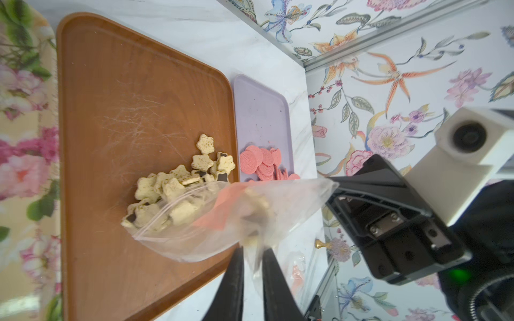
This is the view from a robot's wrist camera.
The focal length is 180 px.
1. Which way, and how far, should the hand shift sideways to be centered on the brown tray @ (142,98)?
left: 0.137 m
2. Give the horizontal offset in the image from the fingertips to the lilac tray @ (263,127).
right: 0.020 m
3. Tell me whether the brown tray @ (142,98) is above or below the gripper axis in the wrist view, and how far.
up: 0.048 m
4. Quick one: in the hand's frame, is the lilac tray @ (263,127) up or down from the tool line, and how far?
down: 0.046 m
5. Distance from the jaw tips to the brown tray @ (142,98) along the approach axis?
0.163 m
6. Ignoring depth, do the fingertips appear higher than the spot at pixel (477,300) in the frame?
yes
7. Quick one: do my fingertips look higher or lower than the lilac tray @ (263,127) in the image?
lower
